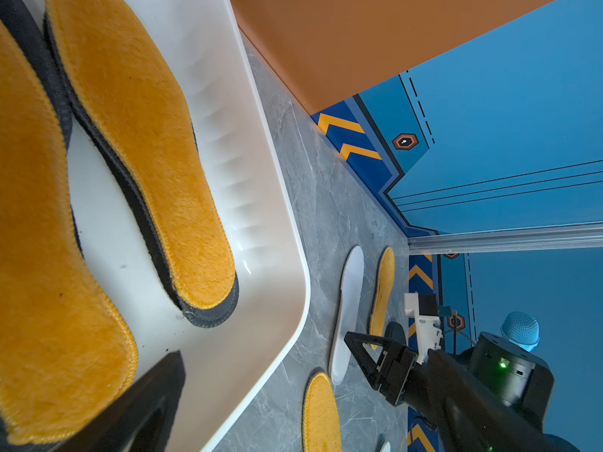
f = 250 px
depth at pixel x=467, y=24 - 28.6 cm.
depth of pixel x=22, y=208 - 13.3 cm.
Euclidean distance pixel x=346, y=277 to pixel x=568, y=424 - 57.1 cm.
